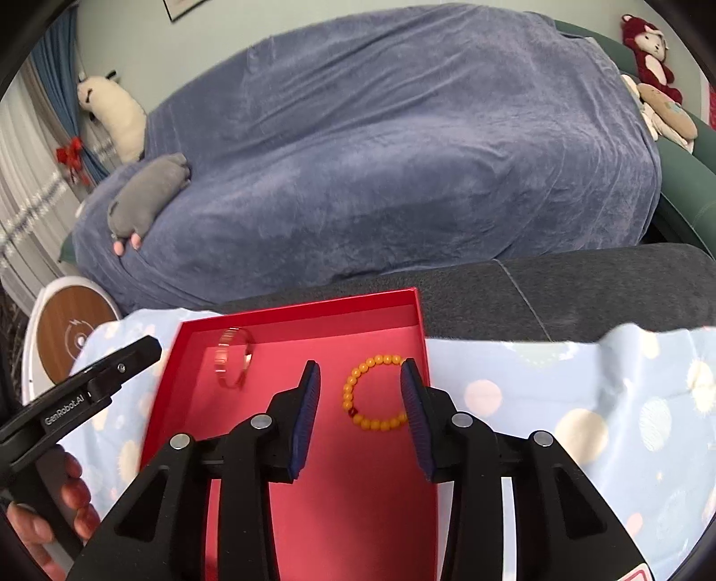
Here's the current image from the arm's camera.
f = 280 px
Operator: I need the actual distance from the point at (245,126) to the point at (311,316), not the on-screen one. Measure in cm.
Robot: about 103.7 cm
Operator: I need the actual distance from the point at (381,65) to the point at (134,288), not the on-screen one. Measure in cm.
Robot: about 121.5 cm
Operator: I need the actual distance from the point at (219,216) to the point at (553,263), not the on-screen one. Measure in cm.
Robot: about 77.0 cm
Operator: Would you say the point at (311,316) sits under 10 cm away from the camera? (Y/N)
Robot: N
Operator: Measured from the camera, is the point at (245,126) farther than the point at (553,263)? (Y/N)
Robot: Y
